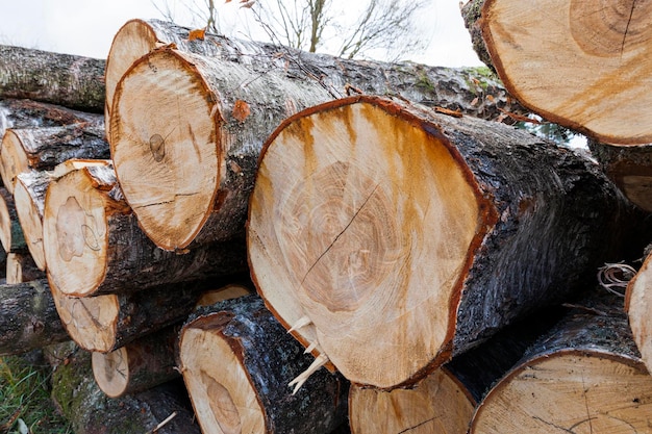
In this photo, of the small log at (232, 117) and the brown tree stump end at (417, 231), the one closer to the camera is the brown tree stump end.
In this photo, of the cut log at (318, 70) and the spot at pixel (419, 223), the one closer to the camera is the spot at pixel (419, 223).
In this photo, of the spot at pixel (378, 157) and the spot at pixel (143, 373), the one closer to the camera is the spot at pixel (378, 157).
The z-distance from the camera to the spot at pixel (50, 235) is 1.73 m.
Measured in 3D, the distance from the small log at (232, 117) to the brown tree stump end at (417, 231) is 0.42 m.
